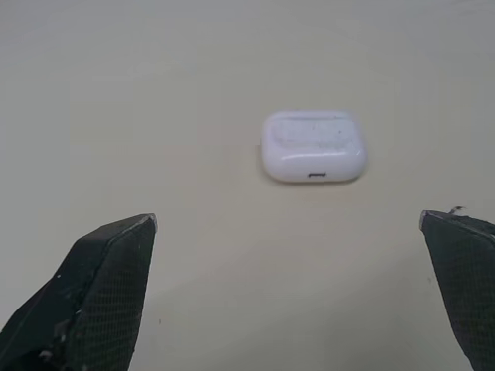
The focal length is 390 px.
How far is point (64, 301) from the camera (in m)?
0.06
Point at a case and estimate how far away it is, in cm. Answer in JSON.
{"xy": [313, 146], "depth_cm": 19.6}
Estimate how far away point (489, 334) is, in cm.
7.2
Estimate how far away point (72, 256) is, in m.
0.07
